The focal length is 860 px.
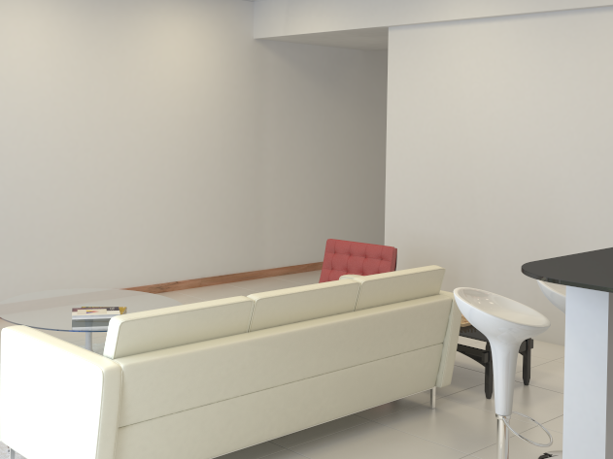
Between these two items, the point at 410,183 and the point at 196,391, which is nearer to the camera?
the point at 196,391

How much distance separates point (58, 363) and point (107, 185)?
15.6 feet

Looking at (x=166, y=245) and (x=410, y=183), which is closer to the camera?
(x=410, y=183)

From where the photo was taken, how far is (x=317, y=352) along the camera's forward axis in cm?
463

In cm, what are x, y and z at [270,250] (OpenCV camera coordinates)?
(-42, 24, 1014)

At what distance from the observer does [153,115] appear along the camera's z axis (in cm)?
879

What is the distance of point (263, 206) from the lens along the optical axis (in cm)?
999

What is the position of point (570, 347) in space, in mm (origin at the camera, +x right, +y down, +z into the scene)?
(1125, 499, 3775)

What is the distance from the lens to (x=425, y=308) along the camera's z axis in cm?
521

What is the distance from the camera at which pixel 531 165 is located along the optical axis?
7333 mm

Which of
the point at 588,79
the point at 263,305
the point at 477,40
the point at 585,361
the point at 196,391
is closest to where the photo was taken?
the point at 585,361

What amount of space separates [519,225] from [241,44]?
3852mm

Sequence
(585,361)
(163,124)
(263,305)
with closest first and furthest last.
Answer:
(585,361), (263,305), (163,124)

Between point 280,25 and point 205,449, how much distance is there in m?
6.01

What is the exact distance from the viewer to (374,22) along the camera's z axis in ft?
27.3

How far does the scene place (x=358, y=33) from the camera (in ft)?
29.3

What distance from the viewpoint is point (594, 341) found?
12.1 ft

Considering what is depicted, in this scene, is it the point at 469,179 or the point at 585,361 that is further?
the point at 469,179

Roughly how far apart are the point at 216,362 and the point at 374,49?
728 centimetres

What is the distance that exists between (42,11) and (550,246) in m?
5.02

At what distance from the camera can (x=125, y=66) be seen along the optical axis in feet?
27.9

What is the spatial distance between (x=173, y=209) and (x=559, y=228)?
398 centimetres

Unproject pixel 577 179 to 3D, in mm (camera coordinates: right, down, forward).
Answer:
(2202, -414, 7047)
